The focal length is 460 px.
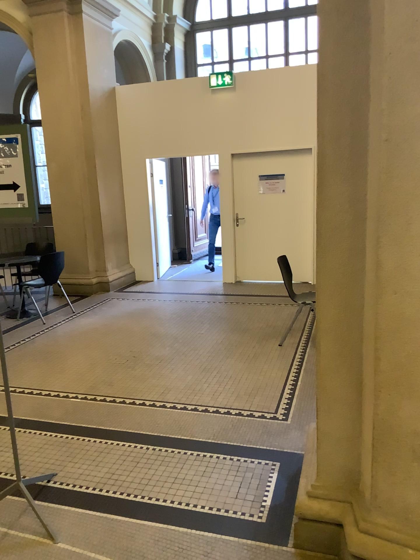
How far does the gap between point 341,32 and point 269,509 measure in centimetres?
204

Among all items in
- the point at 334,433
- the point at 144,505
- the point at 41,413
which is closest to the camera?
the point at 334,433

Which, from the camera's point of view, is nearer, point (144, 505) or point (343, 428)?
point (343, 428)

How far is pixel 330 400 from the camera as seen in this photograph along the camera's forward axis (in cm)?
191

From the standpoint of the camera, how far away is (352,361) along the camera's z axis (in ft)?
6.06

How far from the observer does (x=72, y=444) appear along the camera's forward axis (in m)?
2.85

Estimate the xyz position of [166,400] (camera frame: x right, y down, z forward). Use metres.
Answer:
(-0.31, 0.93, 3.40)

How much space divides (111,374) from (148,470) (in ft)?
4.83

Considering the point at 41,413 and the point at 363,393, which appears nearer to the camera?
the point at 363,393

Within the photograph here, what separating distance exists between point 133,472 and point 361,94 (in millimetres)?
2165

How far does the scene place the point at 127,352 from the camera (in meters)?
4.43

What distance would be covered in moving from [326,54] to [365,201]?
1.79 ft

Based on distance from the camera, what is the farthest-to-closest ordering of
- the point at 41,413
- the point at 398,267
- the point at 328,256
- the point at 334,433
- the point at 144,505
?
the point at 41,413
the point at 144,505
the point at 334,433
the point at 328,256
the point at 398,267

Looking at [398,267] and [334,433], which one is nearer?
[398,267]

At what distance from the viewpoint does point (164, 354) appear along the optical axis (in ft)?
14.3

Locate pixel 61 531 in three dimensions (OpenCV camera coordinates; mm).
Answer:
(-679, 1184, 2135)

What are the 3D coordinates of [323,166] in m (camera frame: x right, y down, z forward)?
(0.43, -0.40, 1.73)

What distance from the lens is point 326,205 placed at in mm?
1761

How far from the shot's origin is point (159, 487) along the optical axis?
2.41m

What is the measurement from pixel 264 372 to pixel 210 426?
0.97m

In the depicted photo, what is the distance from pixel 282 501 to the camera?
2.26 metres

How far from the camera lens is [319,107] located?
5.60 feet

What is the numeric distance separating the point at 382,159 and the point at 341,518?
140 centimetres
